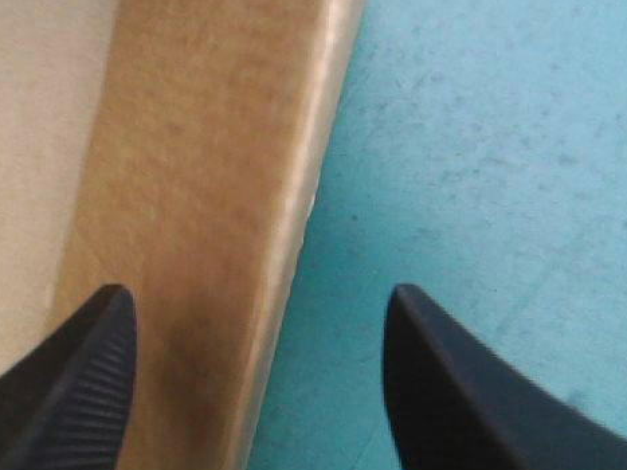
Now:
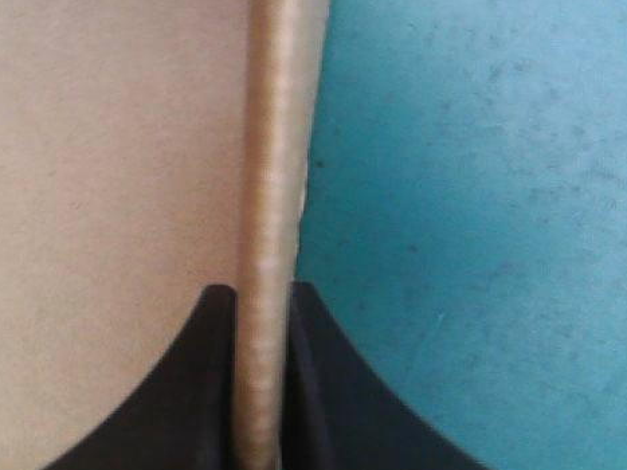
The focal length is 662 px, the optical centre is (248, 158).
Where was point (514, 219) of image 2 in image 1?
[431, 194]
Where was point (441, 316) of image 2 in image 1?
[375, 271]
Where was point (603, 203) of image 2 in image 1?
[495, 183]
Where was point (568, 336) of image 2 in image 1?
[470, 286]
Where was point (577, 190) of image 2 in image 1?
[477, 172]
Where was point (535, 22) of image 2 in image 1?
[446, 46]
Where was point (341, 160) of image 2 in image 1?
hidden
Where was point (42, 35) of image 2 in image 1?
[68, 36]
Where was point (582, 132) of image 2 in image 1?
[479, 129]
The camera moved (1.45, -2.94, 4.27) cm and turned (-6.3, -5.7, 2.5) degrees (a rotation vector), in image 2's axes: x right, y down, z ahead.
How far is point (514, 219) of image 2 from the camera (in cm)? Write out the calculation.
Match in image 1: (431, 194)
Lens distortion: small
With the camera's turn undone = (431, 194) rotated by (6.3, 5.7, -2.5) degrees = (504, 111)
Disparity in y = 111 - 219 = -108 px
Pixels from centre = 111 - 158 = -47 px
Depth = (focal length × move down - pixels from centre × move ahead) / disparity = (662 × (-2.94) - (-47) × 4.27) / (-108) = (-1946.28 - (-200.69)) / (-108) = -1745.59 / (-108) = 16.2 cm
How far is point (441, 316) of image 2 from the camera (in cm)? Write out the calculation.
Match in image 1: (375, 271)
Lens distortion: small
With the camera's turn undone = (375, 271) rotated by (6.3, 5.7, -2.5) degrees = (446, 192)
Disparity in y = 192 - 316 = -124 px
Pixels from centre = 192 - 158 = 34 px
Depth = (focal length × move down - pixels from centre × move ahead) / disparity = (662 × (-2.94) - 34 × 4.27) / (-124) = (-1946.28 - 145.18) / (-124) = -2091.46 / (-124) = 16.9 cm
